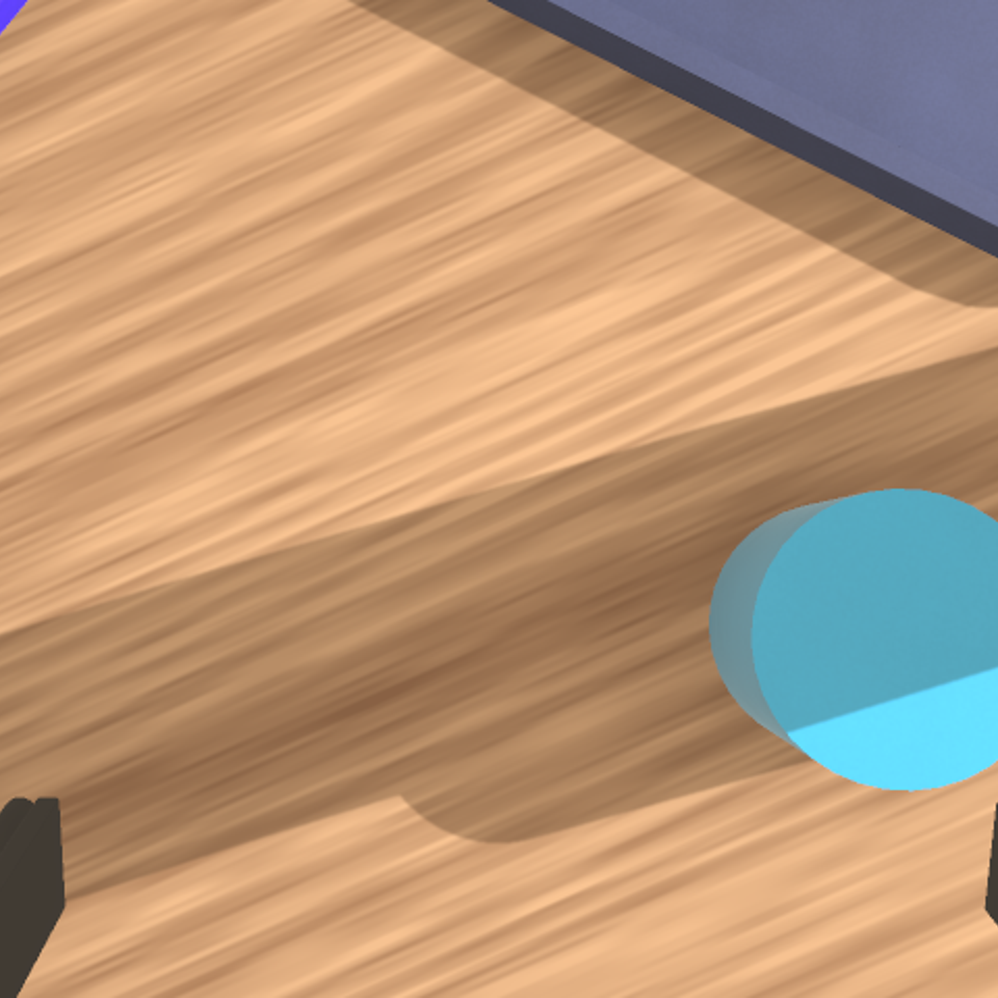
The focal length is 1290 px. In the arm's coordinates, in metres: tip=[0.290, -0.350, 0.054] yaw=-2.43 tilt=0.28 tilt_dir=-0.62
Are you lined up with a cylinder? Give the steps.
Cylinder: at (886, 637)
Spot straight below the gripper: (524, 721)
Error right in the picture ≈ 0.056 m
Error up in the picture ≈ 0.019 m
Picture right, in the arm's axes = (cos(yaw), sin(yaw)) = (cos(-2.43), sin(-2.43)) = (-0.757, -0.653)
Picture up, in the arm's axes = (-sin(yaw), cos(yaw)) = (0.653, -0.757)
Move = error right · picture right + error up · picture up = 0.056 · (-0.757, -0.653) + 0.019 · (0.653, -0.757) = (-0.030, -0.051) m
Target = tip + move = (0.290, -0.350) + (-0.030, -0.051) = (0.260, -0.401) m
Distance to move = √((-0.030)² + (-0.051)²) = 0.059 m
Lined up (within 0.02 m)? 0.059 ≥ 0.02, so no
